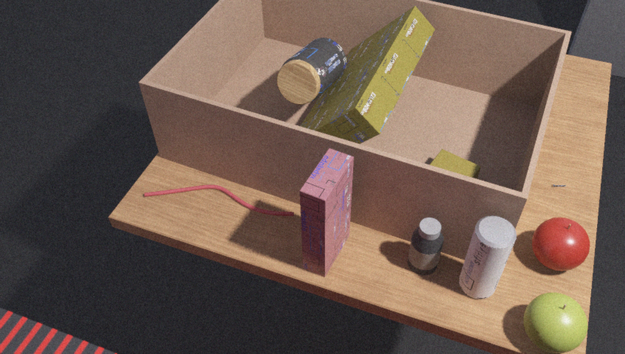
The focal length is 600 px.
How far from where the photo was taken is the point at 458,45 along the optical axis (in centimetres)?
111.1

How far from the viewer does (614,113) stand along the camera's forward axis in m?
2.15

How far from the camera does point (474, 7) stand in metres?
2.62

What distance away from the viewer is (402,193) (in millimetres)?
861

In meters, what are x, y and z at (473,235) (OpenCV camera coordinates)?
(0.214, 0.078, 0.795)

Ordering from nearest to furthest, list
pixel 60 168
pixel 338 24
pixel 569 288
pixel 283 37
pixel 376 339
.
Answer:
pixel 569 288 < pixel 338 24 < pixel 283 37 < pixel 376 339 < pixel 60 168

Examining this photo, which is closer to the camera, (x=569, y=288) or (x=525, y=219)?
(x=569, y=288)

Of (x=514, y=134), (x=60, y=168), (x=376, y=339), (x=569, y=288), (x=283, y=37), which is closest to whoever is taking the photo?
(x=569, y=288)

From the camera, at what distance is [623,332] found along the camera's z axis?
1.58 m

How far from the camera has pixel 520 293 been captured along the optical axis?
2.856 feet

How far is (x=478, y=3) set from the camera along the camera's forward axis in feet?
8.65

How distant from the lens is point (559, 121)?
3.647 feet

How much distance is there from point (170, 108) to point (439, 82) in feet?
1.77

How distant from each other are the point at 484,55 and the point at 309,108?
337mm

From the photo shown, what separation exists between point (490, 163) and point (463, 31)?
0.25 m

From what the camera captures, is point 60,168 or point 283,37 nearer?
point 283,37

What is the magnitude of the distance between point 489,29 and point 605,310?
38.21 inches

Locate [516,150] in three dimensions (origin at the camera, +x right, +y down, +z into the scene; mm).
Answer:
(361, -46, 1058)

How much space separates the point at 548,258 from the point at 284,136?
420 millimetres

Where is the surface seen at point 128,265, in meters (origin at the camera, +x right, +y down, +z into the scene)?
(-0.536, 0.259, 1.742)

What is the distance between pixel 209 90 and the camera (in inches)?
44.83

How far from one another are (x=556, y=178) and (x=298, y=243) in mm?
456
